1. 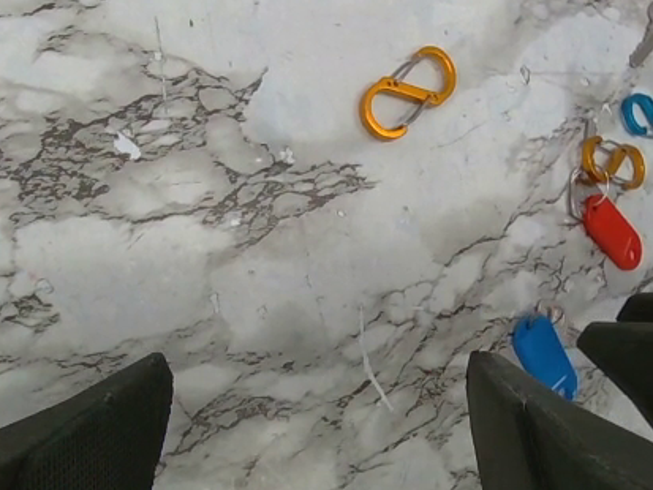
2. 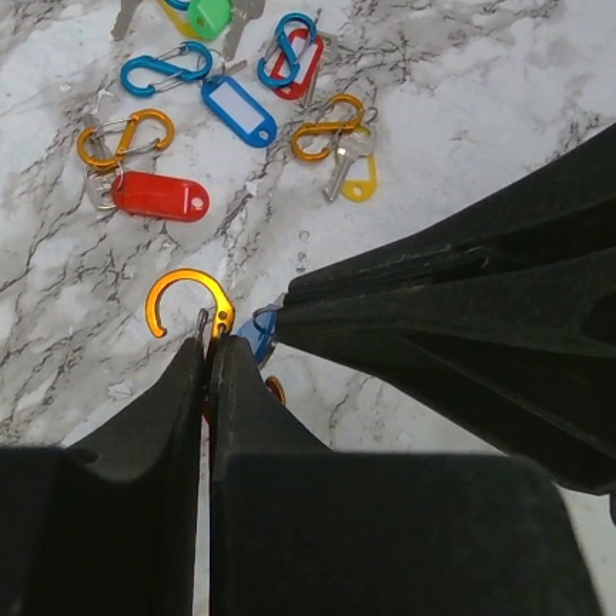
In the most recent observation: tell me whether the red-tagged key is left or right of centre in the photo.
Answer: left
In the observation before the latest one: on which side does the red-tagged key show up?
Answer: right
